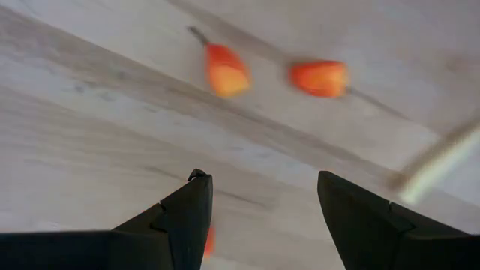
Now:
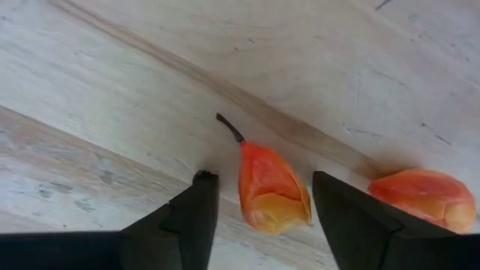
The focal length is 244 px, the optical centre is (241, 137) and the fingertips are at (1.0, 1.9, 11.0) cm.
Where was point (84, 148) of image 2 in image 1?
[105, 55]
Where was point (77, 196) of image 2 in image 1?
[101, 90]
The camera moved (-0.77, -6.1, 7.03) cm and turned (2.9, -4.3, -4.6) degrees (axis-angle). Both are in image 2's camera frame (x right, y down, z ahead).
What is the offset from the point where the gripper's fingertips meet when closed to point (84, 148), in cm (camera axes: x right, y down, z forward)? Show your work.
Match in image 1: (105, 55)
Lens distortion: small
Without the rotation = (105, 55) rotated by (-2.9, 4.3, 4.6) degrees = (136, 62)
Parallax in y = 62 - 148 = -86 px
Pixels from centre = 62 - 137 = -75 px
Depth = (focal length · move down - pixels from centre · move ahead) / parallax = (244 · (-6.1) - (-75) · 7.03) / (-86) = (-1488.4 - (-527.25)) / (-86) = -961.15 / (-86) = 11.2 cm
Right of the camera = (x - centre x) · depth / focal length = (84 - 241) · 11.2 / 244 = -7.2 cm
Down from the camera = (y - centre y) · depth / focal length = (148 - 137) · 11.2 / 244 = 0.5 cm
Offset = (right, down, depth) - fingertips = (-7.2, 0.5, 11.2) - (1.0, 1.9, 11.0) = (-8.2, -1.4, 0.2) cm
Between the fingers? no
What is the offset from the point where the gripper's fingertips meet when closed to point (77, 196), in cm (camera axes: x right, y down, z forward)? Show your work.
Match in image 1: (101, 90)
Lens distortion: small
Without the rotation = (101, 90) rotated by (-2.9, 4.3, 4.6) degrees = (129, 94)
Parallax in y = 94 - 196 = -102 px
Pixels from centre = 94 - 137 = -43 px
Depth = (focal length · move down - pixels from centre · move ahead) / parallax = (244 · (-6.1) - (-43) · 7.03) / (-102) = (-1488.4 - (-302.29)) / (-102) = -1186.11 / (-102) = 11.6 cm
Right of the camera = (x - centre x) · depth / focal length = (77 - 241) · 11.6 / 244 = -7.8 cm
Down from the camera = (y - centre y) · depth / focal length = (196 - 137) · 11.6 / 244 = 2.8 cm
Offset = (right, down, depth) - fingertips = (-7.8, 2.8, 11.6) - (1.0, 1.9, 11.0) = (-8.8, 0.9, 0.6) cm
Between the fingers? no
